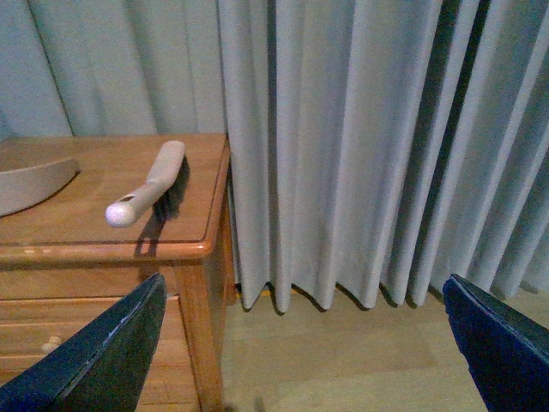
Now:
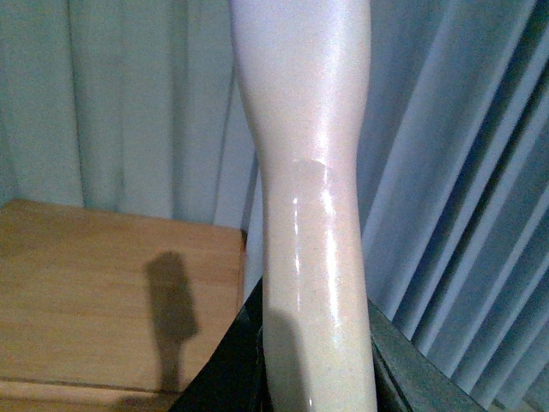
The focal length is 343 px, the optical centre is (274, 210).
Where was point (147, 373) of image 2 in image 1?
[124, 235]
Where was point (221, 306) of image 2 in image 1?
[201, 187]
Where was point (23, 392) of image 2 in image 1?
[12, 257]
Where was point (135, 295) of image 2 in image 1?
[118, 188]
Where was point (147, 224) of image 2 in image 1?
[133, 140]
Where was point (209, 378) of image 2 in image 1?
on the gripper
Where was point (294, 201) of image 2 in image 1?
out of view
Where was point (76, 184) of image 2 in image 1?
[59, 112]
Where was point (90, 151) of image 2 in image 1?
[62, 73]
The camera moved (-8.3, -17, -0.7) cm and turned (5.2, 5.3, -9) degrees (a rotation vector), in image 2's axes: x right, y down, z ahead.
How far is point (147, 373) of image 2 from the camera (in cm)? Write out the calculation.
In image 1: (124, 235)
Lens distortion: small
With the camera's turn undone = (124, 235) rotated by (-5.2, -5.3, 9) degrees = (78, 241)
Shift in y = 241 − 373 = -132 px
Pixels from centre = 241 − 210 = 31 px
Depth = (focal length × move down − pixels from centre × move ahead) ÷ shift = (343 × (-17) − 31 × (-0.7)) ÷ (-132) = (-5831 − (-21.7)) ÷ (-132) = -5809.3 ÷ (-132) = 44.0 cm
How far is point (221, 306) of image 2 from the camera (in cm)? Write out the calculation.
In image 1: (201, 187)
Lens distortion: small
With the camera's turn undone = (201, 187) rotated by (-5.2, -5.3, 9) degrees = (170, 204)
Shift in y = 204 − 306 = -102 px
Pixels from centre = 204 − 210 = -6 px
Depth = (focal length × move down − pixels from centre × move ahead) ÷ shift = (343 × (-17) − (-6) × (-0.7)) ÷ (-102) = (-5831 − 4.2) ÷ (-102) = -5835.2 ÷ (-102) = 57.2 cm
